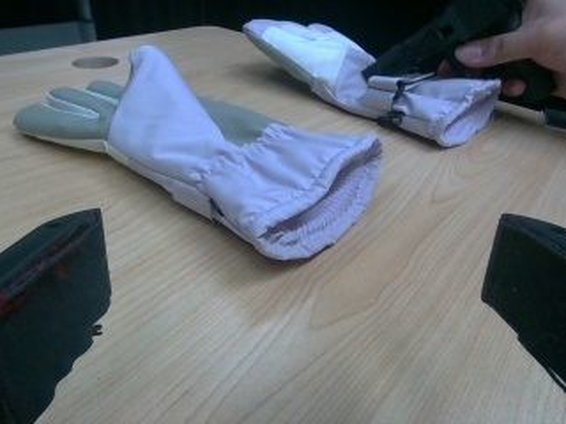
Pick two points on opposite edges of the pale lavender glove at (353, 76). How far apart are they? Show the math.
Actual size ≈ 23.3 cm
Opposite edges: (255, 45), (489, 119)
Apparent size = sqrt((489 - 255)^2 + (119 - 45)^2) = 245 px
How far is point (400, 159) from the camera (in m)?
0.28
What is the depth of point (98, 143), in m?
0.24
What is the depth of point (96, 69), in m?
0.41
